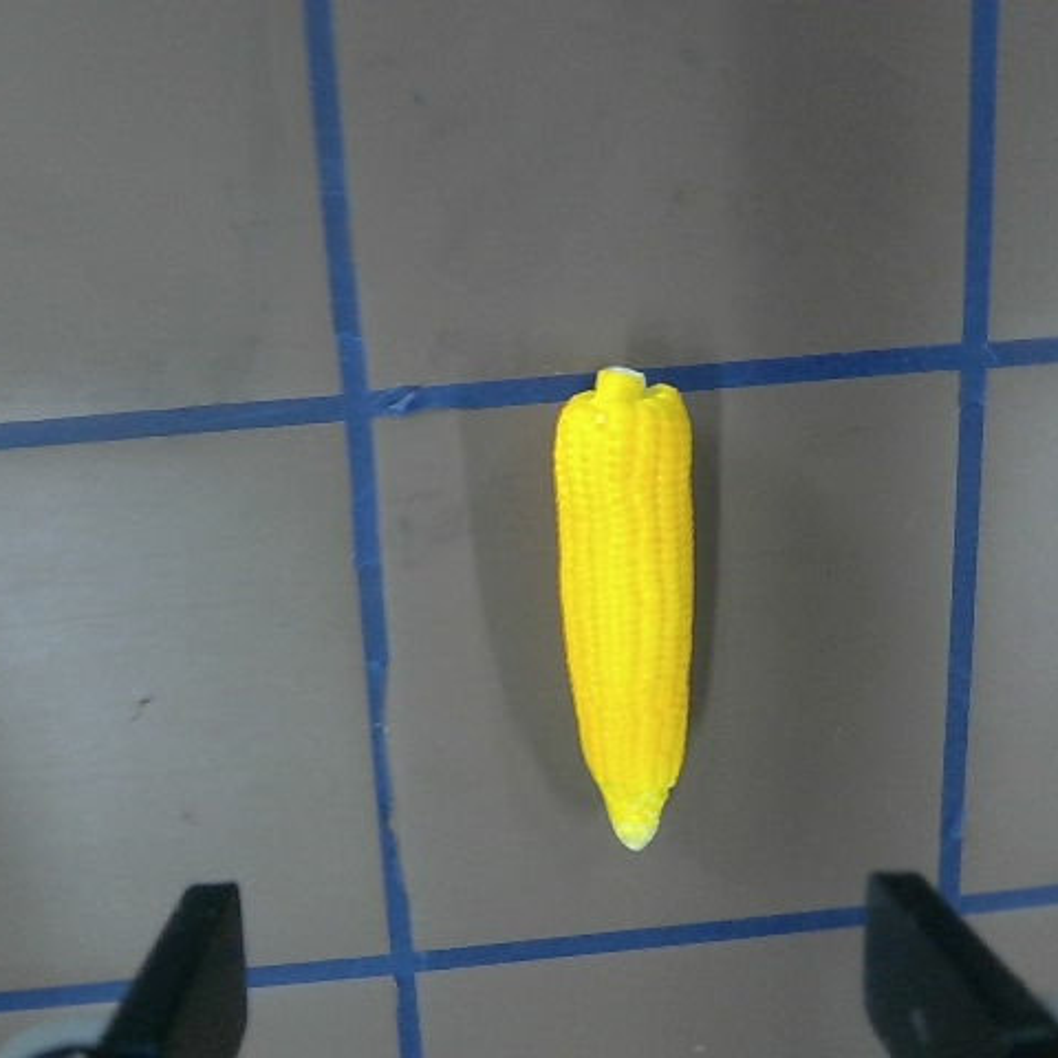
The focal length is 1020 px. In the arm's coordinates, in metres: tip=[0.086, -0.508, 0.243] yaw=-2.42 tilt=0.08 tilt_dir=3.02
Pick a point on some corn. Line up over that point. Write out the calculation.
Corn: at (622, 430)
Going straight down, the gripper lands at: (475, 581)
Gap right in the picture ~ 0.048 m
Gap up in the picture ~ 0.060 m
Picture right, in the arm's axes = (cos(yaw), sin(yaw)) = (cos(-2.42), sin(-2.42)) = (-0.751, -0.661)
Picture up, in the arm's axes = (-sin(yaw), cos(yaw)) = (0.661, -0.751)
Move = gap right * picture right + gap up * picture up = 0.048 * (-0.751, -0.661) + 0.060 * (0.661, -0.751) = (0.004, -0.077) m
Goal = tip + move = (0.086, -0.508) + (0.004, -0.077) = (0.090, -0.585) m
Distance to move = sqrt(0.004**2 + (-0.077)**2) = 0.077 m
Already lined up (within 0.02 m)? 0.077 >= 0.02, so no
